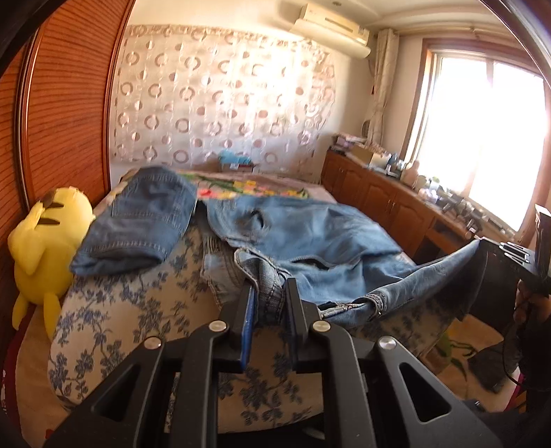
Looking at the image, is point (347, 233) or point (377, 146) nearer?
point (347, 233)

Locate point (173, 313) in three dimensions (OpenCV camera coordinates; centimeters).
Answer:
(-12.6, 10.9, 22.8)

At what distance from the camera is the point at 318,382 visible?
187 mm

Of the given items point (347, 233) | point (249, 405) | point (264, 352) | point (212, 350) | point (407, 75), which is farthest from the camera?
point (407, 75)

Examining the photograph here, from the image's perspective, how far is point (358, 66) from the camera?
74.64 inches

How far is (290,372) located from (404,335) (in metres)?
0.19

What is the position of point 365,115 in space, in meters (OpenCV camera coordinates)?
(1.093, -1.322, 2.226)

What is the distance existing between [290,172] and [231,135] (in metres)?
0.75

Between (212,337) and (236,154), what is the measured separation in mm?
2211

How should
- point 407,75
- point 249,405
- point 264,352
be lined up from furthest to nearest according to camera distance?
point 407,75 > point 264,352 > point 249,405

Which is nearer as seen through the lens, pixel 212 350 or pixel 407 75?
pixel 212 350

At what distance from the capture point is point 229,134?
6.505ft

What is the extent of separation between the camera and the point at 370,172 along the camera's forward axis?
1.75m

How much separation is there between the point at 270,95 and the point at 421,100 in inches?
60.20

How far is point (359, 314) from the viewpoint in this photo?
0.15 meters

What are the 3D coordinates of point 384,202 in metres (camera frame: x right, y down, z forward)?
(0.889, -0.178, 1.596)

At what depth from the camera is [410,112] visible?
1626 millimetres

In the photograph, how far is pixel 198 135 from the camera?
1.89 metres

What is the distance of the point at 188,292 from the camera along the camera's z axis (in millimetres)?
263

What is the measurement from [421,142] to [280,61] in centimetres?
161.0

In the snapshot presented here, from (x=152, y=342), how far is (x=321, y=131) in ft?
8.04

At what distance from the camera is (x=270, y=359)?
0.21 metres

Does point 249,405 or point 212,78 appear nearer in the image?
point 249,405
